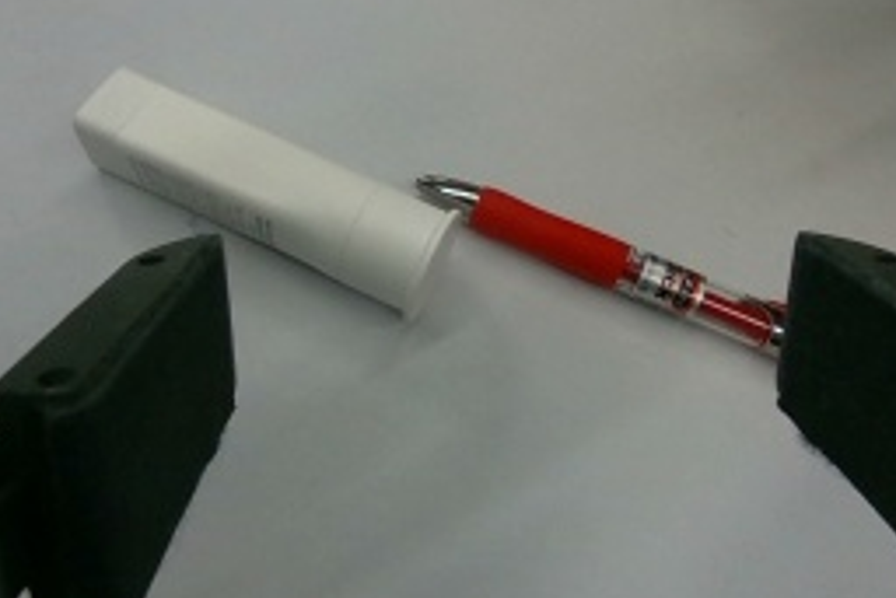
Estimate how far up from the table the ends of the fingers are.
approximately 2.6 inches
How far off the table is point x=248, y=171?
approximately 0.8 inches
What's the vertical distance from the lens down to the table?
approximately 6.5 inches
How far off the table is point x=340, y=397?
approximately 0.0 inches
